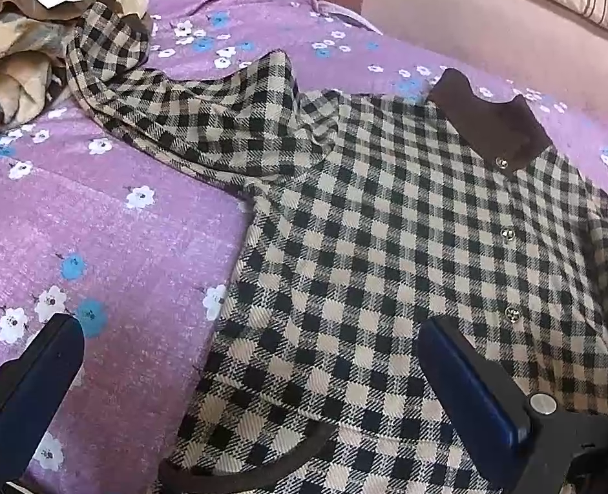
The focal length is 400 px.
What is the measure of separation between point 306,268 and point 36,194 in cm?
23.5

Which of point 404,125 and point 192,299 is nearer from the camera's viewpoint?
point 192,299

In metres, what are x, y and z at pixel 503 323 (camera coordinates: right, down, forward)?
(0.160, 0.064, 0.286)

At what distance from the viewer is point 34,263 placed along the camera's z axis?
0.245m

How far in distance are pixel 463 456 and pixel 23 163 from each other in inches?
16.87

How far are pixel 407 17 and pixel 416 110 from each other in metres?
0.288

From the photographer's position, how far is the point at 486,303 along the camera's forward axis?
29.8 centimetres

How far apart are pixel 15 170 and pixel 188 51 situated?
0.882ft

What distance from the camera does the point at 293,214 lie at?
0.311 m

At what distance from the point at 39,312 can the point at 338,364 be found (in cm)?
20.3

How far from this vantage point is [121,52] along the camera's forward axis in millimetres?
378

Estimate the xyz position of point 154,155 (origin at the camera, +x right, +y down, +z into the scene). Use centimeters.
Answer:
(-13.2, -8.0, 32.7)

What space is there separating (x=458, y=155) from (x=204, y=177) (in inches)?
10.53

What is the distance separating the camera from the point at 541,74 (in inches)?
22.57

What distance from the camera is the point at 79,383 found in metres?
0.208

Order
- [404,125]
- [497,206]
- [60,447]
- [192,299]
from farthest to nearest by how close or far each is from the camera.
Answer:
1. [404,125]
2. [497,206]
3. [192,299]
4. [60,447]

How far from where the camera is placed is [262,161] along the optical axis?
0.321 metres

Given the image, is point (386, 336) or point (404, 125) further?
point (404, 125)

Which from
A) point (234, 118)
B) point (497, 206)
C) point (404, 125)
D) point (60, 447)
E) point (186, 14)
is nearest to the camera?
point (60, 447)

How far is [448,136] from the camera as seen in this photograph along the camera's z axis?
0.414m

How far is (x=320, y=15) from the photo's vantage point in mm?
594

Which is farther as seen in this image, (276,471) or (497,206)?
(497,206)

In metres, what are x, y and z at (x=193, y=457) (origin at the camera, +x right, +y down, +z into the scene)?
(-0.056, 0.118, 0.192)
